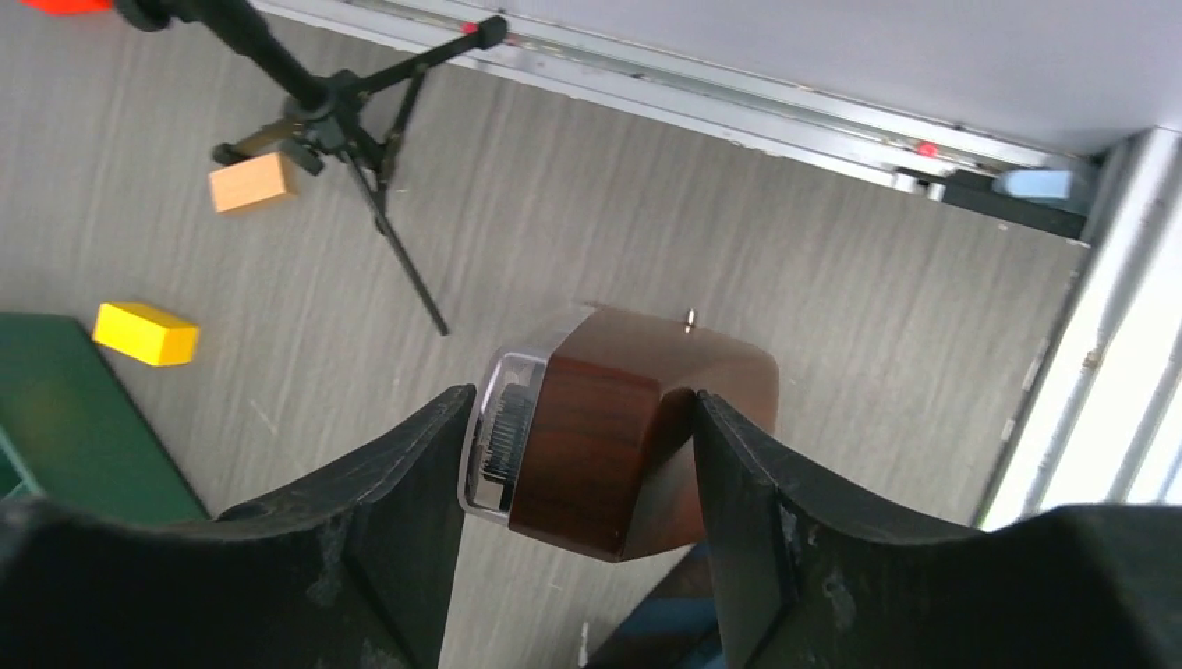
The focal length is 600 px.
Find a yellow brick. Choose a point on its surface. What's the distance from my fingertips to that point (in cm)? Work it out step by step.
Where the fingertips would meet: pixel (582, 404), depth ≈ 14.9 cm
Yellow brick: pixel (141, 331), depth ≈ 36.4 cm
Forward = object depth − fingertip depth = 36.4 − 14.9 = 21.5 cm
Right of the fingertips ≈ -27.4 cm
Down from the fingertips ≈ -2.0 cm
Distance = √(forward² + right² + down²) = √(21.5² + (-27.4)² + (-2.0)²) = 34.9 cm
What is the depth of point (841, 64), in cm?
29.4
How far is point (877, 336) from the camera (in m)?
0.29
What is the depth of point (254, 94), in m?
0.37
